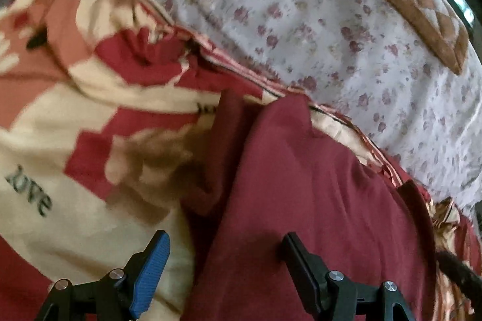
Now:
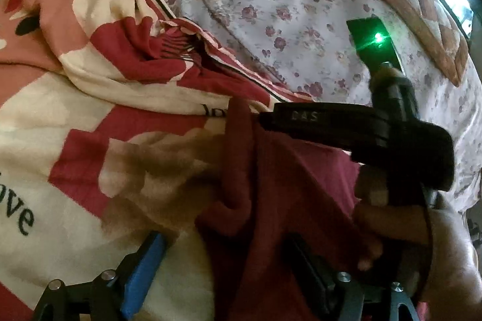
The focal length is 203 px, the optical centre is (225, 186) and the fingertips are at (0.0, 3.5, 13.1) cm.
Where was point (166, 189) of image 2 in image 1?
[160, 176]
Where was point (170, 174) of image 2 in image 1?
[163, 164]
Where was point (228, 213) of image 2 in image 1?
[205, 197]
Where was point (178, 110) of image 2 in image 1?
[174, 109]
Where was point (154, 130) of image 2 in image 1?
[152, 127]
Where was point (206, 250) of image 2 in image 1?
[189, 227]
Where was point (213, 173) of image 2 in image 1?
[198, 161]
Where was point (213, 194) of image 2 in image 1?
[199, 180]
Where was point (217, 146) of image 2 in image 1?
[205, 139]
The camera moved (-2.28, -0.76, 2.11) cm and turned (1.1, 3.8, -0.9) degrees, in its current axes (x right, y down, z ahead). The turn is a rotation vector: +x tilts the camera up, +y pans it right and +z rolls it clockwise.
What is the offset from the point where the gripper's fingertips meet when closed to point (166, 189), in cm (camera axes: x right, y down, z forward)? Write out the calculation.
Match in image 1: (160, 176)
Lens distortion: small
Corrected for the turn = (160, 176) rotated by (-1.1, -3.8, 0.9) degrees = (145, 179)
Parallax in x = 145 - 166 = -21 px
Pixels from centre = 145 - 225 = -80 px
Depth = (focal length · move right - pixels from centre · move ahead) / parallax = (203 · (-2.28) - (-80) · 2.11) / (-21) = (-462.84 - (-168.8)) / (-21) = -294.04 / (-21) = 14.0 cm
Right of the camera = (x - centre x) · depth / focal length = (166 - 225) · 14.0 / 203 = -4.1 cm
Down from the camera = (y - centre y) · depth / focal length = (189 - 186) · 14.0 / 203 = 0.2 cm
From the fingertips = (right, down, depth) - fingertips = (-4.1, 0.2, 14.0) - (0.0, 3.5, 13.1) = (-4.1, -3.3, 0.9) cm
Is that point where the fingertips would close? no
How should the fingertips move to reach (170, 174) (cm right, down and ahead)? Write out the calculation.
Match in image 1: (163, 164)
Lens distortion: small
Corrected for the turn = (163, 164) rotated by (-1.1, -3.8, 0.9) degrees = (148, 166)
Parallax in x = 148 - 170 = -22 px
Pixels from centre = 148 - 225 = -77 px
Depth = (focal length · move right - pixels from centre · move ahead) / parallax = (203 · (-2.28) - (-77) · 2.11) / (-22) = (-462.84 - (-162.47)) / (-22) = -300.37 / (-22) = 13.7 cm
Right of the camera = (x - centre x) · depth / focal length = (170 - 225) · 13.7 / 203 = -3.7 cm
Down from the camera = (y - centre y) · depth / focal length = (174 - 186) · 13.7 / 203 = -0.8 cm
From the fingertips = (right, down, depth) - fingertips = (-3.7, -0.8, 13.7) - (0.0, 3.5, 13.1) = (-3.7, -4.3, 0.6) cm
Is that point where the fingertips would close? no
